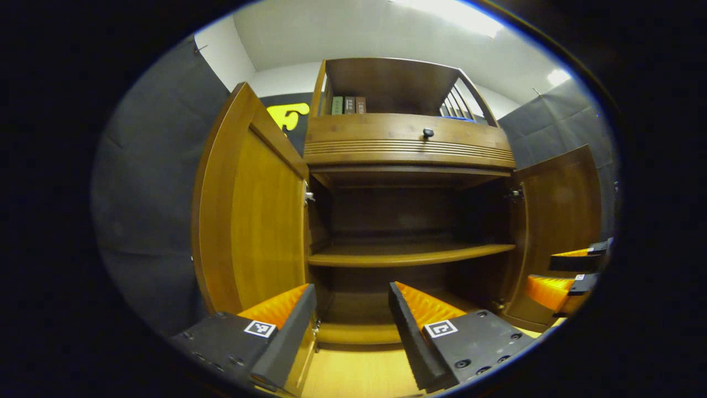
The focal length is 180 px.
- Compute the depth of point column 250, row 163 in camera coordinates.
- 147 millimetres
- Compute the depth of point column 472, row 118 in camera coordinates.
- 495 millimetres
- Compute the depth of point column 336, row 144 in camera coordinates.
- 382 millimetres
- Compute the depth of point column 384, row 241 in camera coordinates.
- 689 millimetres
